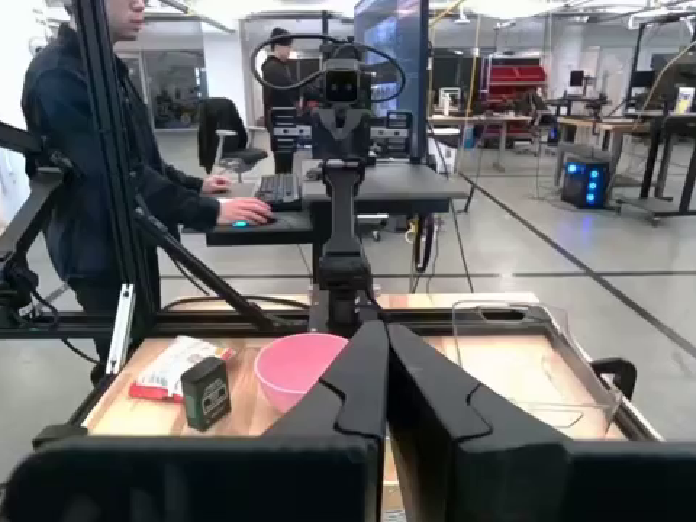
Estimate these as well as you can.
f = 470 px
1. how far away is the point at 606,398 from the camera in this shot
No need to be exact.
658 millimetres
2. Is the point at 338,147 more in the foreground than the point at 26,271?
yes
3. Tell me how far into the scene the point at 625,271 sits, measured from the camera. No need to be exact.
3229 millimetres
4. i need the depth for the point at 348,315
No need to be exact.
833 millimetres
5. Give me the direct distance from the point at 187,84 to the point at 338,147. No need to be exact.
4800 millimetres
6. The point at 22,50 or the point at 187,84, farther from camera?
the point at 187,84
